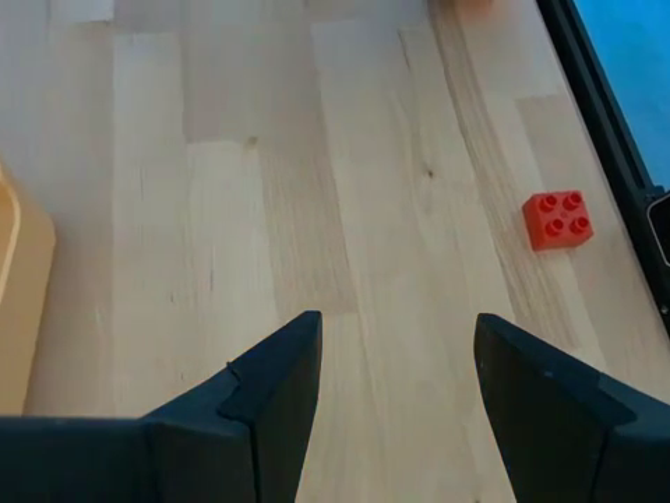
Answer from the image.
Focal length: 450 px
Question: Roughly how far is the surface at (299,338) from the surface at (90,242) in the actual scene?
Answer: 24.6 cm.

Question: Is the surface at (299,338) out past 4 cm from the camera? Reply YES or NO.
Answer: YES.

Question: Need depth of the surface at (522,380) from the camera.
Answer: 7.8 cm.

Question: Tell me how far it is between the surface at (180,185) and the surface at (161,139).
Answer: 3.9 cm.

